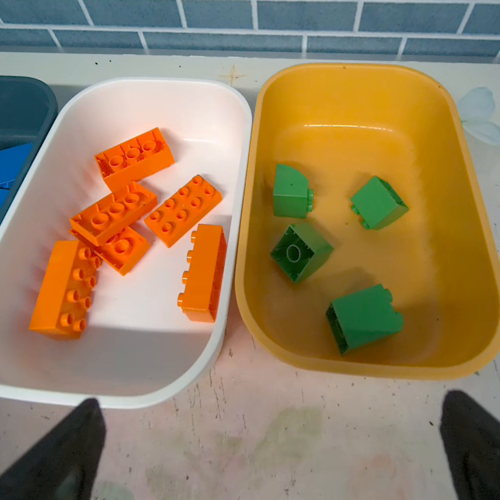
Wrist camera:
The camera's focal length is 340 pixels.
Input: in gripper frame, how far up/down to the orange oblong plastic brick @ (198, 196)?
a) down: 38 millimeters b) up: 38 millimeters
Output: a) down: 38 millimeters
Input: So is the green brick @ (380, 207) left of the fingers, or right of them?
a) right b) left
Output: a) right
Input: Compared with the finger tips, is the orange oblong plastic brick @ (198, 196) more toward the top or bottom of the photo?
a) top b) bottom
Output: a) top
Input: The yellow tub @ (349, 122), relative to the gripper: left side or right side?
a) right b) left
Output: a) right
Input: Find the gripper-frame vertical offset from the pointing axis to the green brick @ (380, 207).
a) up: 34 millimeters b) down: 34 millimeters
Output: b) down: 34 millimeters
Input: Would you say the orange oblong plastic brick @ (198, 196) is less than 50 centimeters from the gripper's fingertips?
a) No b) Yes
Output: b) Yes
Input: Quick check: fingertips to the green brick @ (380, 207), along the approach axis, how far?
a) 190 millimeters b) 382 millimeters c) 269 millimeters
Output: a) 190 millimeters
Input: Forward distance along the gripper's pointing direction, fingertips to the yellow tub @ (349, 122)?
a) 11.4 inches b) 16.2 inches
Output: a) 11.4 inches
